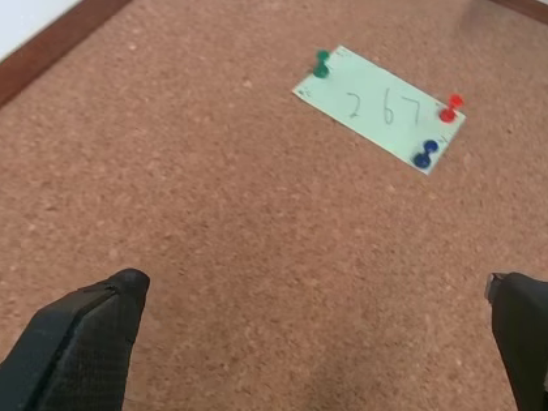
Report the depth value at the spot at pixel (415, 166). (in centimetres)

Approximately 23.7 centimetres.

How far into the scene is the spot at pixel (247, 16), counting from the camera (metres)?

Approximately 0.281 metres.

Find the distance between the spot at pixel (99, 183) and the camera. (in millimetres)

Approximately 205 millimetres.

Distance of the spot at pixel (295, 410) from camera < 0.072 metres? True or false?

False.

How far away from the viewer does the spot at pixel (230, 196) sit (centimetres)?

Approximately 21.1 centimetres.

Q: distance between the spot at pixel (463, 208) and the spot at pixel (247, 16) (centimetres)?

Approximately 15.1 centimetres.

